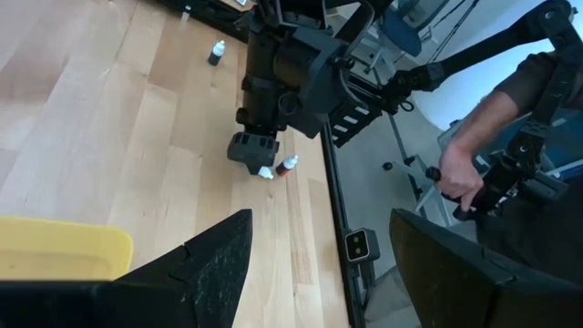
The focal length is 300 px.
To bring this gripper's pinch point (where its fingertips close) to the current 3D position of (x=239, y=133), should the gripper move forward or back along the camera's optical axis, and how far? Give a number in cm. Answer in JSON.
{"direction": "forward", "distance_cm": 24.7}

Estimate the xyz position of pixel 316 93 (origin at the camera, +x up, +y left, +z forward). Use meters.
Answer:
(0.075, -0.023, 0.301)

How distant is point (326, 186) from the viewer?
21.69 inches

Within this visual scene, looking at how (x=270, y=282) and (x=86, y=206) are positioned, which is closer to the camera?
(x=86, y=206)

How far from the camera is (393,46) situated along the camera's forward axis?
3.11 meters

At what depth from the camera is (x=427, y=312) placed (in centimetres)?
8.3

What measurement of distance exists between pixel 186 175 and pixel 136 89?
15.0 cm

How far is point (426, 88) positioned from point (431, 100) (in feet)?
8.82

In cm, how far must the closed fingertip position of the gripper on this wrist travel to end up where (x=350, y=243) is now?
38.6

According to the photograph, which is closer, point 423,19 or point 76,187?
point 76,187

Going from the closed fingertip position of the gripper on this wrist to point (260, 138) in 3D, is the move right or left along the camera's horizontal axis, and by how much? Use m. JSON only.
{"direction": "left", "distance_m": 0.051}

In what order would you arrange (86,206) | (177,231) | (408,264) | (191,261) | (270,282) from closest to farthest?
1. (191,261)
2. (408,264)
3. (86,206)
4. (177,231)
5. (270,282)

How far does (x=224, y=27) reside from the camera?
23.95 inches

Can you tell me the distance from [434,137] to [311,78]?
3160mm

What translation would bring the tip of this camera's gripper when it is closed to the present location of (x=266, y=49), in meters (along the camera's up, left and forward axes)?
(0.150, 0.041, 0.217)

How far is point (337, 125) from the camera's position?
852 mm

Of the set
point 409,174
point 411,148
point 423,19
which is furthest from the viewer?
point 423,19

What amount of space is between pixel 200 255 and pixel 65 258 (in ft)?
1.00

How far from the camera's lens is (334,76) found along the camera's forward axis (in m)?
0.30

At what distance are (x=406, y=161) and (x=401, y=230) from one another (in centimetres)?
248.1

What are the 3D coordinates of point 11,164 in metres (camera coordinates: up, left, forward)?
(0.003, 0.289, 0.298)

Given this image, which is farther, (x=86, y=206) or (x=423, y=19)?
(x=423, y=19)

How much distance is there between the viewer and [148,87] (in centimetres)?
43.9

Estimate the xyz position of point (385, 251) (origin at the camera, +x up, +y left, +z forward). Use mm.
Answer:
(-493, -540, 1731)

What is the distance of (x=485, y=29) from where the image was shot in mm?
2848

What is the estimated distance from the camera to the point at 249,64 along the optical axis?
348 millimetres

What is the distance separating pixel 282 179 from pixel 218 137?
126 millimetres
